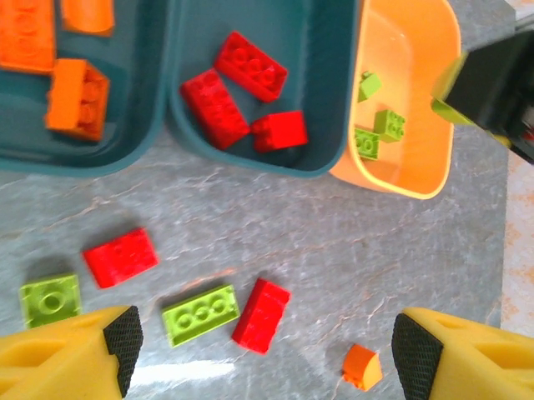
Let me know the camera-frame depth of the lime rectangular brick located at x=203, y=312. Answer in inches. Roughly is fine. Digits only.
11

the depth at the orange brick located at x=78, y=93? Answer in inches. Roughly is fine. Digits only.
8

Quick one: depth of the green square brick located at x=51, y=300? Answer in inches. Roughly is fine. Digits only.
9

